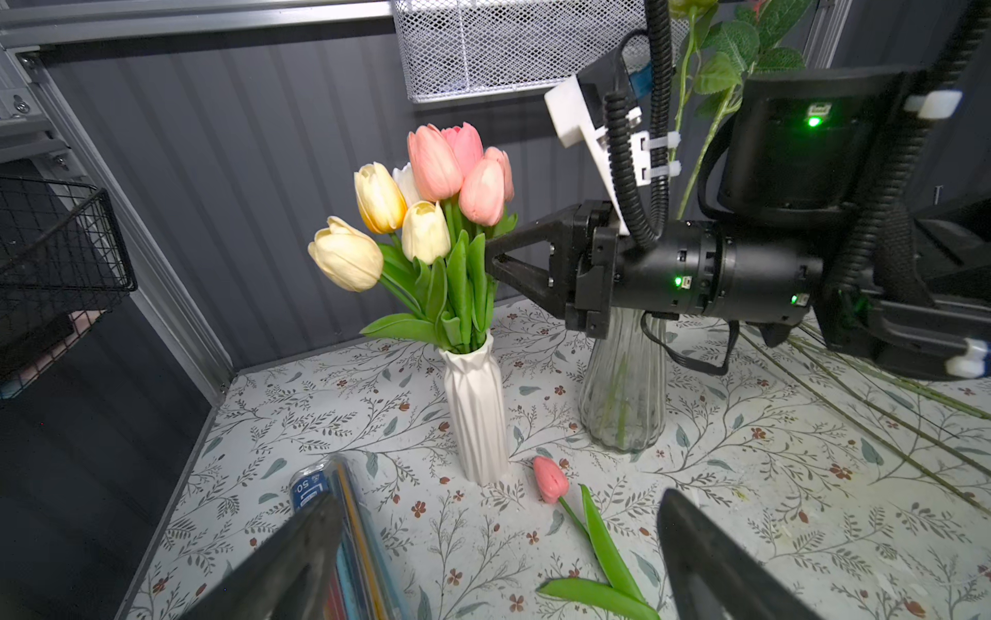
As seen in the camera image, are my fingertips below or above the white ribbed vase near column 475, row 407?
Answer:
Below.
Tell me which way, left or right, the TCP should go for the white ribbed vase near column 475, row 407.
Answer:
Left.
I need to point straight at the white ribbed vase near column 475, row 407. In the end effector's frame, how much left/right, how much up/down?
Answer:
19 mm left; 140 mm down.
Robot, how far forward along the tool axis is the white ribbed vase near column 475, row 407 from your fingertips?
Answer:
Roughly 194 mm.
